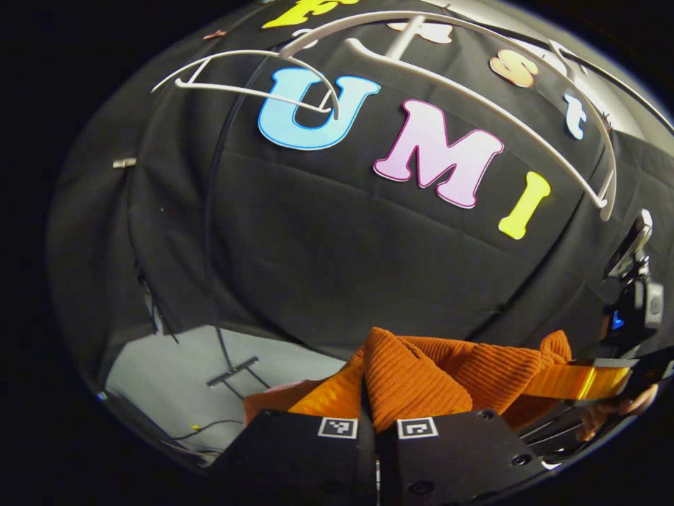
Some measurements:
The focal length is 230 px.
Prompt: Report the depth value at the spot at pixel x=402, y=394. No need to be exact. Say it as you would aloud.
Response: eighty-four millimetres

Prompt: depth of the spot at pixel x=408, y=100
No need to be exact. Say it as you would aloud.
Response: four hundred seventy-seven millimetres

Prompt: Depth ordering question: the spot at pixel x=497, y=173 in front of the spot at pixel x=460, y=330 relative to the camera? Reply YES or NO.
Response: YES

Prompt: Distance, the spot at pixel x=319, y=161 to the spot at pixel x=300, y=108? No need to be exact. Say it as you would aloud.
Response: one hundred ninety-nine millimetres

Prompt: Need depth of the spot at pixel x=319, y=161 from the camera. No need to be exact. Say it as you would aloud.
Response: five hundred eighty-nine millimetres

Prompt: Looking from the camera, how much further away is the spot at pixel x=282, y=377 than the spot at pixel x=300, y=108? No need to be exact. Say it as you would aloud.
Response: four hundred seventy-three millimetres

Prompt: What's the straight distance from the spot at pixel x=282, y=377 over to the spot at pixel x=460, y=330? No need to be exact. Say it as you would aloud.
Response: nine hundred thirty-nine millimetres

